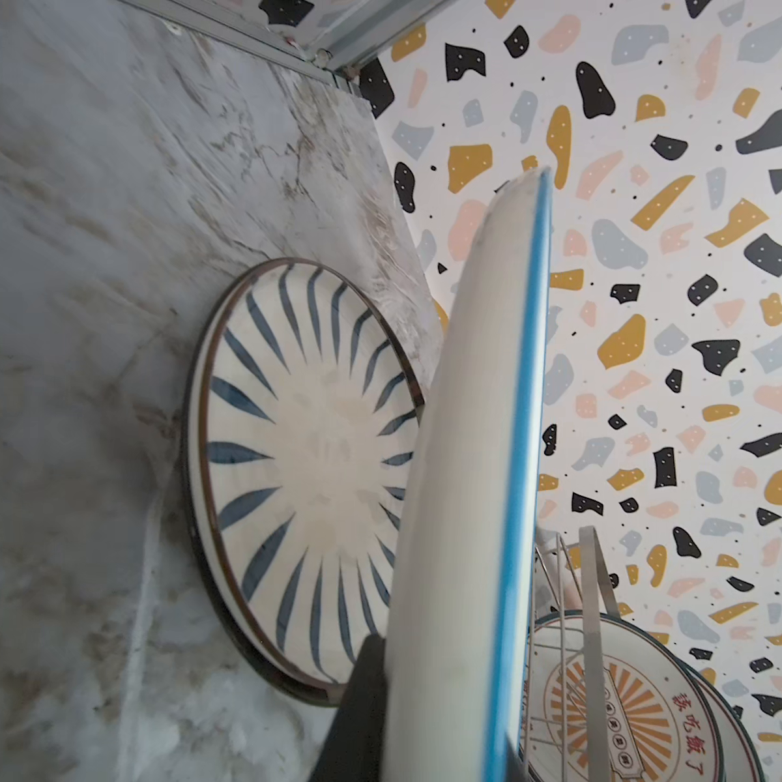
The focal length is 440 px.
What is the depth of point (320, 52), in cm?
43.2
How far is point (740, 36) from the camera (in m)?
0.37
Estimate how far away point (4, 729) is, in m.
0.12
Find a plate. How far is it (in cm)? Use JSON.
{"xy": [304, 403], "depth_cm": 23.2}
